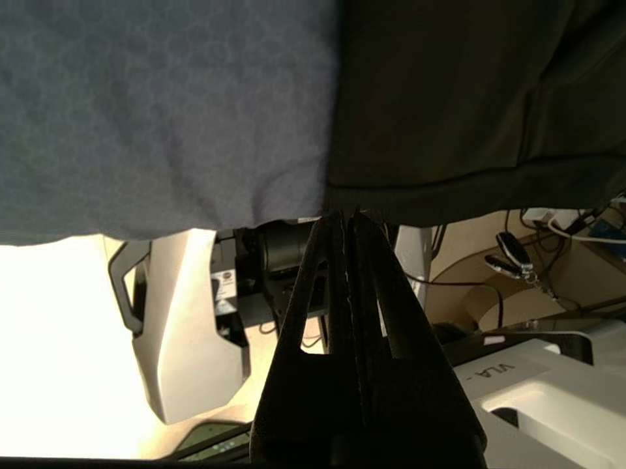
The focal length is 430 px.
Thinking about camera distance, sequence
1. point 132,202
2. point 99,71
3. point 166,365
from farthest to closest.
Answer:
point 166,365 → point 132,202 → point 99,71

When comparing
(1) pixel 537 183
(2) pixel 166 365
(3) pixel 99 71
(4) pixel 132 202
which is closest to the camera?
(3) pixel 99 71

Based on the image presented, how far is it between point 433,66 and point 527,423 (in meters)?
0.299

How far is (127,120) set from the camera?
139 millimetres

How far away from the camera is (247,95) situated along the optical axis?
0.507 feet

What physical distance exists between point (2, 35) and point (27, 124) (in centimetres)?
2.6

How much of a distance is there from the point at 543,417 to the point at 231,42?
338 millimetres

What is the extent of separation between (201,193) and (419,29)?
10.7 centimetres

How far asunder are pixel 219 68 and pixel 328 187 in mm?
81

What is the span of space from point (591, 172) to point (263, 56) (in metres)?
0.210

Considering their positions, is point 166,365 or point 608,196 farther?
point 166,365

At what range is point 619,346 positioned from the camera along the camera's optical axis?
1.308 feet

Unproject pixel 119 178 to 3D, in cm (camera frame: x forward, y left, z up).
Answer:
(15.4, 7.1, 2.1)

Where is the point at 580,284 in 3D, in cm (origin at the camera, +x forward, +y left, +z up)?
(132.5, -83.6, -15.8)

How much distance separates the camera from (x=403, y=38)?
15.1 cm

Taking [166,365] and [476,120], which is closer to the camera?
[476,120]

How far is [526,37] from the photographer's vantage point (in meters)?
0.166

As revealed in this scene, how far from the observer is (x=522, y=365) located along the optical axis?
350 mm

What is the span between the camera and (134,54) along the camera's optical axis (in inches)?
5.02

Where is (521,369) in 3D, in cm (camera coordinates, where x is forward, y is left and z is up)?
(34.1, -16.9, -10.9)

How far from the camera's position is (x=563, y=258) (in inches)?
52.44

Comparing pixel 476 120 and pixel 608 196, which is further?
pixel 608 196

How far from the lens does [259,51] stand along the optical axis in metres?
0.146
